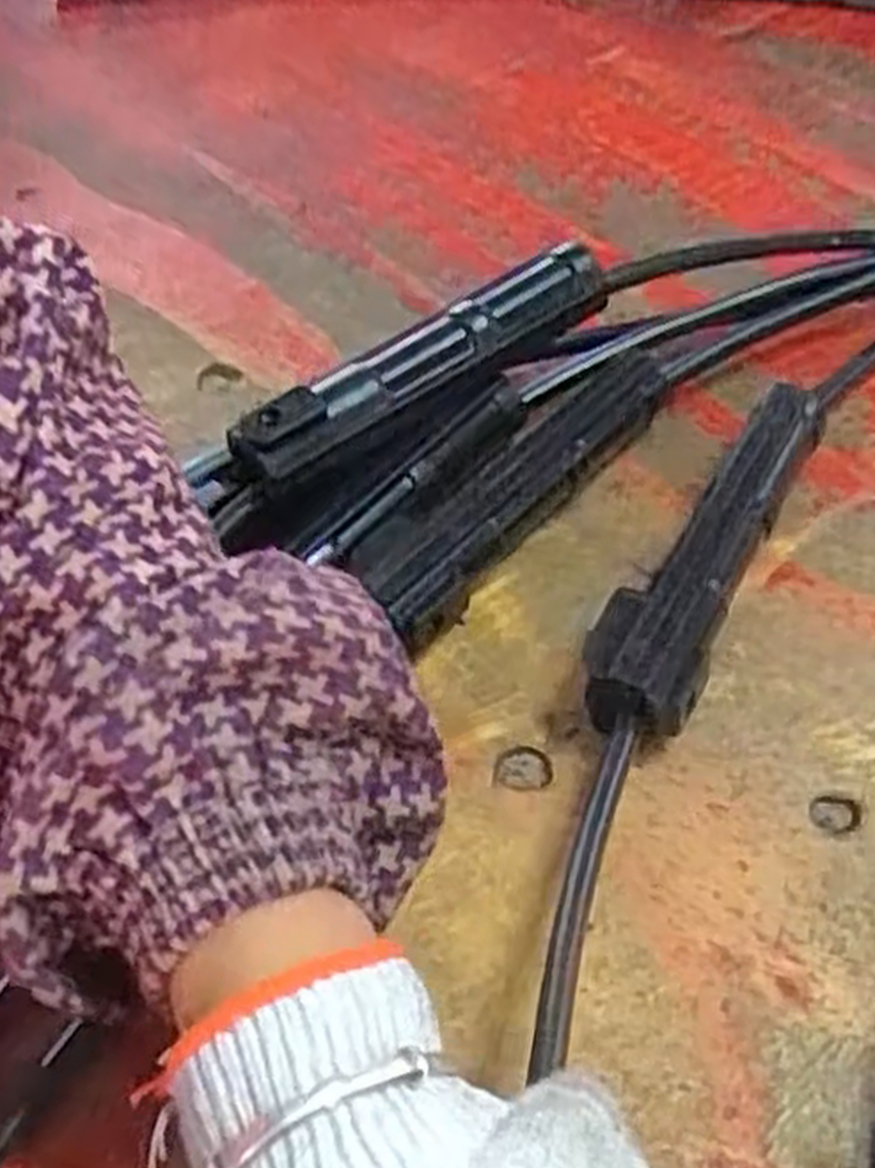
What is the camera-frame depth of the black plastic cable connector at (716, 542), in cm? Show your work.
Edges: (772, 387), (611, 734)
Real span parallel to the image plane ≈ 13.1 cm
Apparent span = √((772 − 611)² + (734 − 387)²) = 383 px
Focal length ≈ 1140 px
Distance from the camera = focal length × real span / apparent span = 1140 × 13.1 / 383 = 39.0 cm
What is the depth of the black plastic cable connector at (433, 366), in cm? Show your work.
Edges: (237, 465), (600, 267)
Real span parallel to the image plane ≈ 14.8 cm
Apparent span = √((600 − 237)² + (465 − 267)²) = 413 px
Distance from the camera = focal length × real span / apparent span = 1140 × 14.8 / 413 = 40.9 cm
